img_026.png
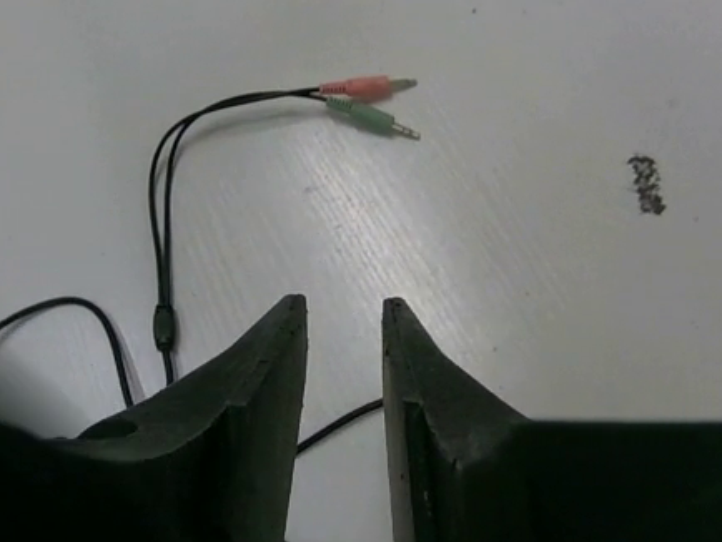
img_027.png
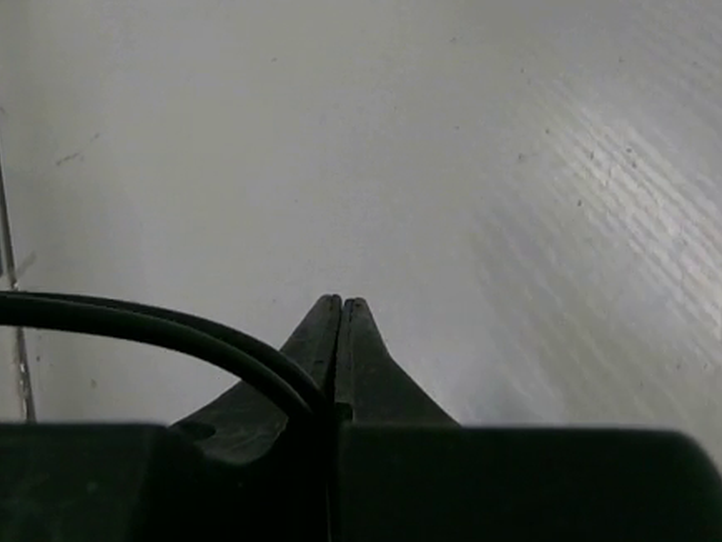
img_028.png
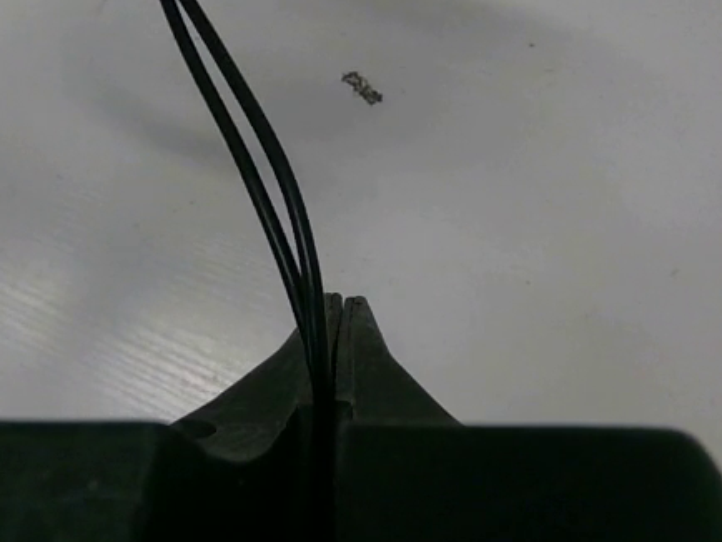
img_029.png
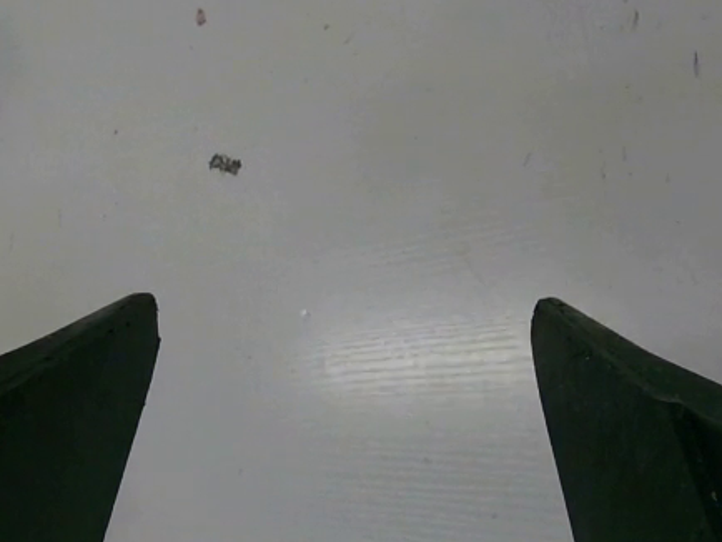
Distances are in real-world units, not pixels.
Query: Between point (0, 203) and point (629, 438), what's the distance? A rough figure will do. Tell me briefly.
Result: About 59 cm apart.
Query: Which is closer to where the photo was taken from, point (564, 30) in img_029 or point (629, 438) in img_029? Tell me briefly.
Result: That's point (629, 438) in img_029.
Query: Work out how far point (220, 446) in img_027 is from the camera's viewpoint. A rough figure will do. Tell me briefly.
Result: It's about 7 cm away.
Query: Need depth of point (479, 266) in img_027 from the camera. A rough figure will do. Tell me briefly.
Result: It's roughly 20 cm from the lens.
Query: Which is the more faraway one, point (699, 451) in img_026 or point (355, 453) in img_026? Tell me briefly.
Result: The farther one is point (355, 453) in img_026.
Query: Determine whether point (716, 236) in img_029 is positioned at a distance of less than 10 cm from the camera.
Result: No.
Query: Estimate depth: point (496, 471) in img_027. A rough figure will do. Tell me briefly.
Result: The depth is 3 cm.
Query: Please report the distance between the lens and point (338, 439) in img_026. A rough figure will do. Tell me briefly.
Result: Somewhere near 27 cm.
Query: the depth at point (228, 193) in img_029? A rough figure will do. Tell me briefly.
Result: Roughly 43 cm from the viewpoint.
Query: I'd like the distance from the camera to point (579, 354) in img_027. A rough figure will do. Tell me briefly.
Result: Around 17 cm.
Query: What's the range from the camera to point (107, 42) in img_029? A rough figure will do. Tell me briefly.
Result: Around 52 cm.
